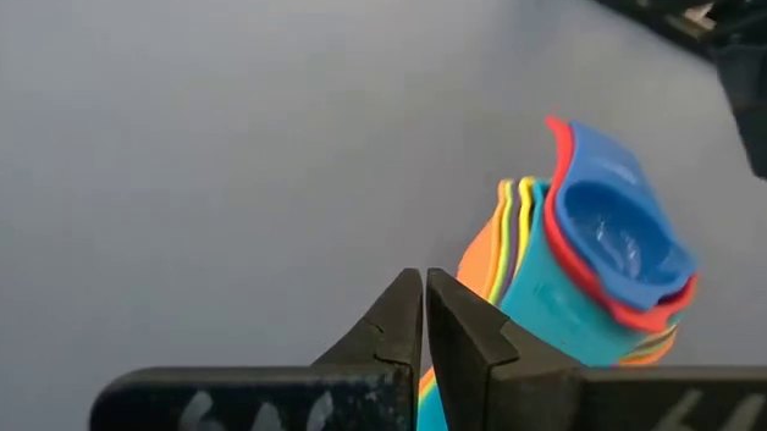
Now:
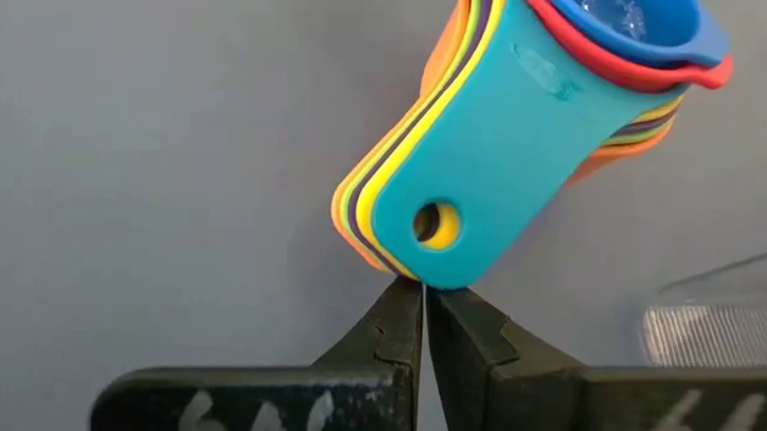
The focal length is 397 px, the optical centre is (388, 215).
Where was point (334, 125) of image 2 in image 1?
hidden
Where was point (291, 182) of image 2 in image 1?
hidden
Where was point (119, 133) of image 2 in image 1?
[217, 297]
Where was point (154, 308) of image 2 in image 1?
out of view
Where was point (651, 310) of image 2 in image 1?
out of view
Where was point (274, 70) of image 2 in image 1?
[340, 252]
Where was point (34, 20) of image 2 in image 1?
[180, 206]
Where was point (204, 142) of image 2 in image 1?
[279, 309]
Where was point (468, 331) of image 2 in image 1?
on the gripper
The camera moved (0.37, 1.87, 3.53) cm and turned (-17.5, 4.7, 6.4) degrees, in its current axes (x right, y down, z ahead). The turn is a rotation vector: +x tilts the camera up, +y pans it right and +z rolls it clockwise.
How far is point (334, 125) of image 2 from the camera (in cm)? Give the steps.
Match in image 1: hidden, so can't triangulate
Estimated depth ≈ 15.1 cm
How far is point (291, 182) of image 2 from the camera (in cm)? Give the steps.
Match in image 1: hidden, so can't triangulate
Estimated depth ≈ 13.8 cm
